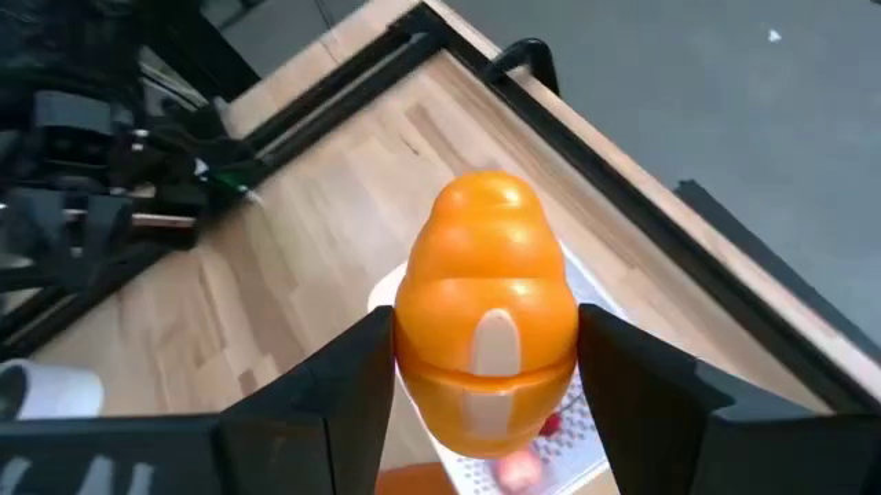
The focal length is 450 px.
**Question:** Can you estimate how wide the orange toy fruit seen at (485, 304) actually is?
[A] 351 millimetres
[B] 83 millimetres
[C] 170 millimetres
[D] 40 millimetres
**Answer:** [D] 40 millimetres

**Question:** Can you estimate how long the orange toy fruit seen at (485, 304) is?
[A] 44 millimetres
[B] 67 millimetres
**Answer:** [B] 67 millimetres

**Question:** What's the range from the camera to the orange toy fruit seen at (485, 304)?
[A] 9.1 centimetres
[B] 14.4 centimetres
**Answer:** [A] 9.1 centimetres

